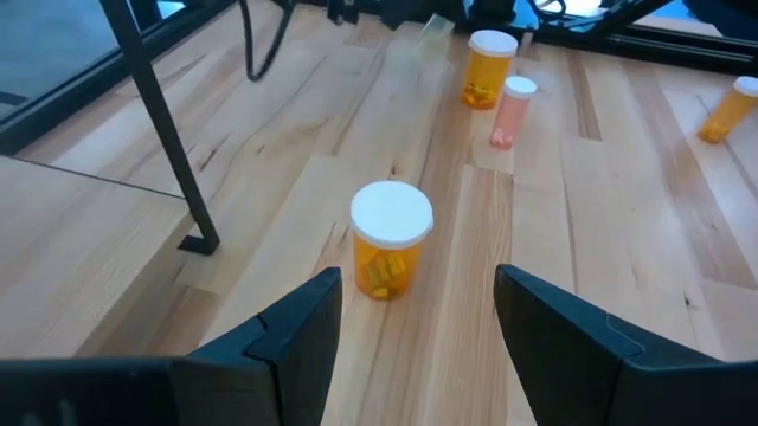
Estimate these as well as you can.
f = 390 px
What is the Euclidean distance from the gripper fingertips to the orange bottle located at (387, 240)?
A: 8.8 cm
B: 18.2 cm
A
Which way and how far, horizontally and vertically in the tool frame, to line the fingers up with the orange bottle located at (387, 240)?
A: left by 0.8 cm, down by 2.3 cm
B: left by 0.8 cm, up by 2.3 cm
A
